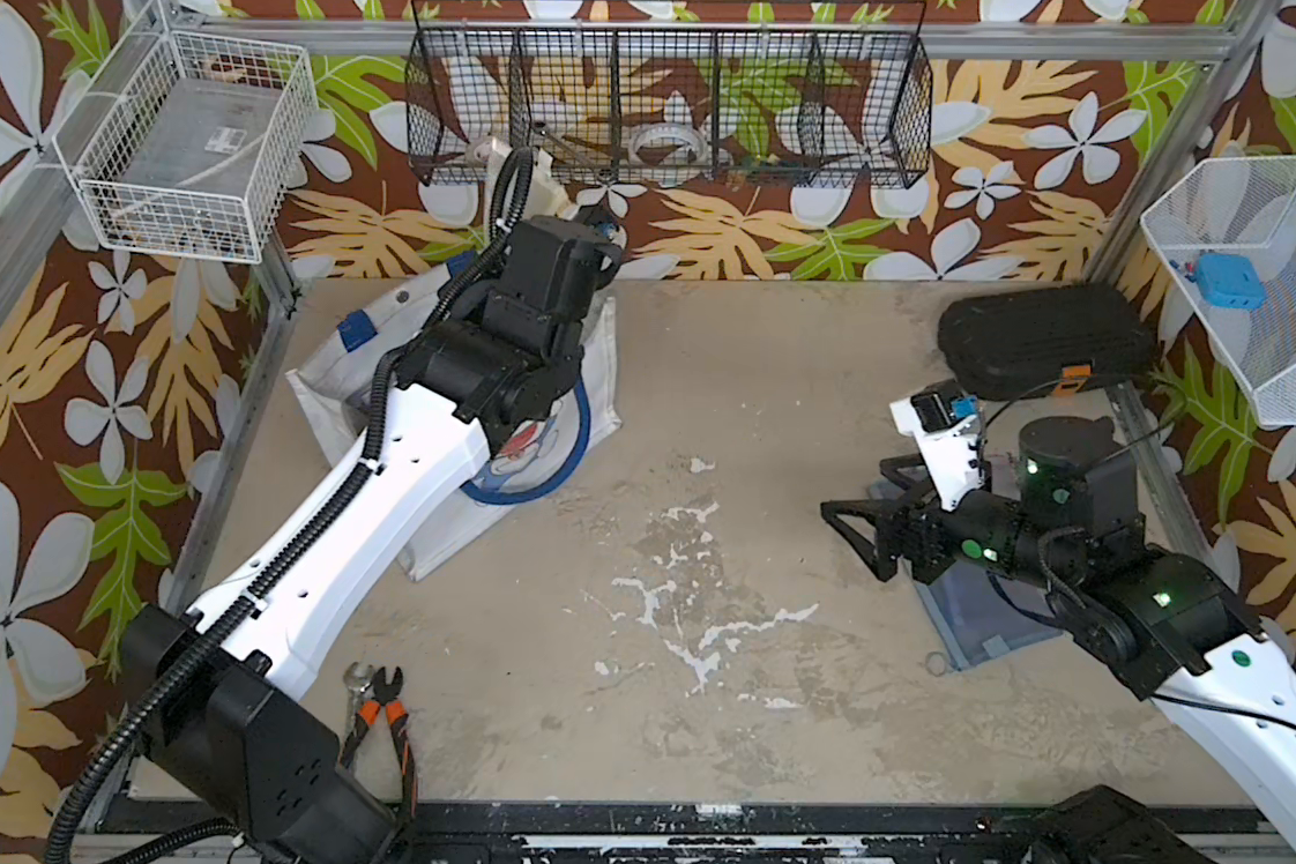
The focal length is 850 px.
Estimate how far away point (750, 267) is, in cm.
125.0
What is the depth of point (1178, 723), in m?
0.51
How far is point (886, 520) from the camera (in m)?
0.63
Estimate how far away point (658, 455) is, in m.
1.05
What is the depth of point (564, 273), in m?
0.57
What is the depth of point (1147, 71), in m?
1.01
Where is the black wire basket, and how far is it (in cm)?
(521, 89), 98.6 cm
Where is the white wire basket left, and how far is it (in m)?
(195, 134), 0.881 m
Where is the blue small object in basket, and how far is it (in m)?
(1223, 280), 0.873 m
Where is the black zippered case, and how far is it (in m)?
(1056, 358), 1.076 m
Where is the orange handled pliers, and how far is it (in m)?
(385, 686), 0.872 m
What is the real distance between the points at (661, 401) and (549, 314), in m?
0.55
